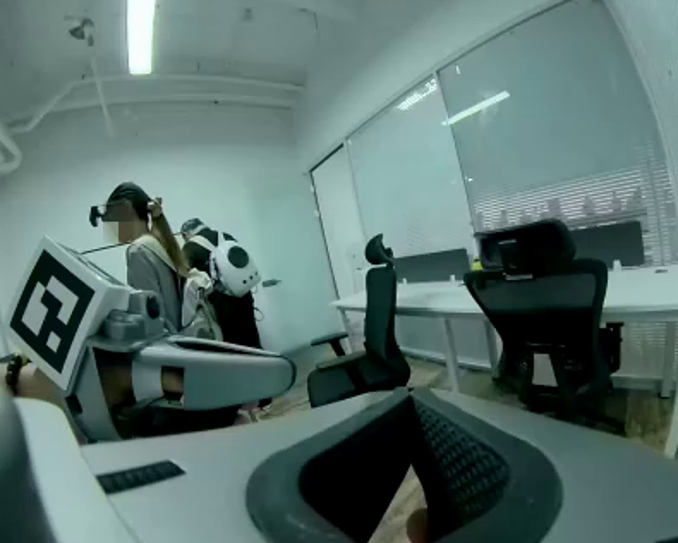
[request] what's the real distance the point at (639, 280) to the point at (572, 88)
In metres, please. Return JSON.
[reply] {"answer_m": 1.106}
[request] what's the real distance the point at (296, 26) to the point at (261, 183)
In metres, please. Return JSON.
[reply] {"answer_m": 1.867}
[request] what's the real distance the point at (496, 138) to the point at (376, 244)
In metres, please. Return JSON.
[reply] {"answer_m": 1.047}
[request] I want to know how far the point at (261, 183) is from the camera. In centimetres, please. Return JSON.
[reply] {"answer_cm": 331.8}
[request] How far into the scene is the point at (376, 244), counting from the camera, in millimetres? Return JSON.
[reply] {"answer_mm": 1472}
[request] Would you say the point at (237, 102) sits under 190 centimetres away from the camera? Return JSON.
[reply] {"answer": false}
